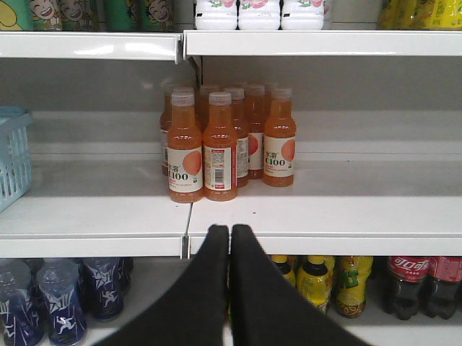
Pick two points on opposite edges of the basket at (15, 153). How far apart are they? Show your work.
Physical size ≈ 17.2 cm
Endpoints: (15, 107), (15, 200)
Size in the image = 200 - 107 = 93 px
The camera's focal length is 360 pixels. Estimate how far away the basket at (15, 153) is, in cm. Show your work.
Distance = focal length * physical size / size in the image = 360 * 17.2 / 93 = 66.6 cm
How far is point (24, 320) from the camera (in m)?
0.685
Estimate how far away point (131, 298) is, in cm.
84.6
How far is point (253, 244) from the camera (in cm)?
10.1
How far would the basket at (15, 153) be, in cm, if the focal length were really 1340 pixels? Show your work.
Distance = focal length * physical size / size in the image = 1340 * 17.2 / 93 = 247.8 cm
